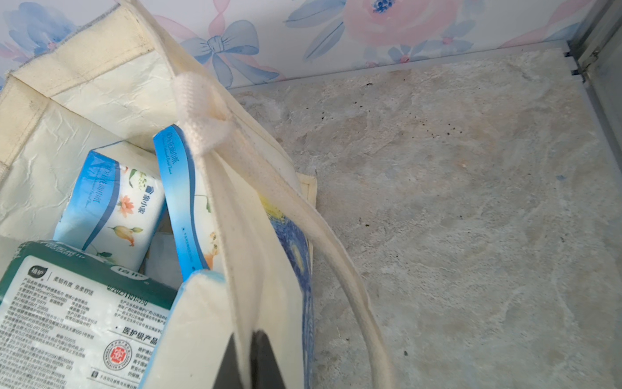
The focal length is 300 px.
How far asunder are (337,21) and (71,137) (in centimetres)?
37.9

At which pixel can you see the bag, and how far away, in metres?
(0, 134), 0.185 metres

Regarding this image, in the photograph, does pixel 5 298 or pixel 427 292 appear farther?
pixel 427 292

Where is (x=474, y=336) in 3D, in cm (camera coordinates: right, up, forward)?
(15.9, -13.2, 34.6)

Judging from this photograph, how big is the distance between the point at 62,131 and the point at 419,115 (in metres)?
0.43

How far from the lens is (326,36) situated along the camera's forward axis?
461mm

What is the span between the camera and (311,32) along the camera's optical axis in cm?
45.3

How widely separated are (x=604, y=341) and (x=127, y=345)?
40.8 cm

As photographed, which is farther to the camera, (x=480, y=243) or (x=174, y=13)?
(x=174, y=13)

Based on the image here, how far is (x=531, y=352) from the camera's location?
0.34m

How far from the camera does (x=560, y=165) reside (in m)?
0.40

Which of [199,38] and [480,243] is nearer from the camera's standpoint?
[480,243]

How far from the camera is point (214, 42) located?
0.46 m

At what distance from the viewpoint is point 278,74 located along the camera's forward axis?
519 millimetres

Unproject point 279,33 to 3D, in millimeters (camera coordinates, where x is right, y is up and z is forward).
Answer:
(-51, 233, 452)

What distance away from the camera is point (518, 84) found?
44.5 cm

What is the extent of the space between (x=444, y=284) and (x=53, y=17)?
26.07 inches

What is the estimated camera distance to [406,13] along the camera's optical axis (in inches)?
17.23
